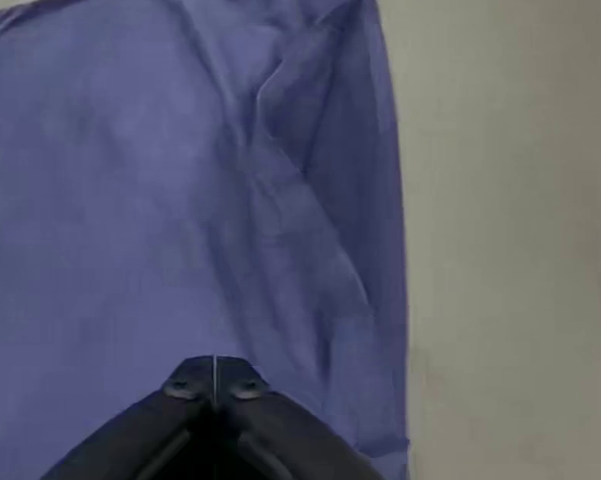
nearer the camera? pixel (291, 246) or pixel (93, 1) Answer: pixel (291, 246)
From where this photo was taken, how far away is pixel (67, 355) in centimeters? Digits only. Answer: 20.3
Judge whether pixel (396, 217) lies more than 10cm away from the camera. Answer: yes
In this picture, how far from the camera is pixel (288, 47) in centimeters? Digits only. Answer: 24.3
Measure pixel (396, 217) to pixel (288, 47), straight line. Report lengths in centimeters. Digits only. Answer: 11.9
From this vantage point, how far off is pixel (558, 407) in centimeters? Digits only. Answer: 18.3
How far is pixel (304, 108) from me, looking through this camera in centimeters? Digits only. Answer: 23.2
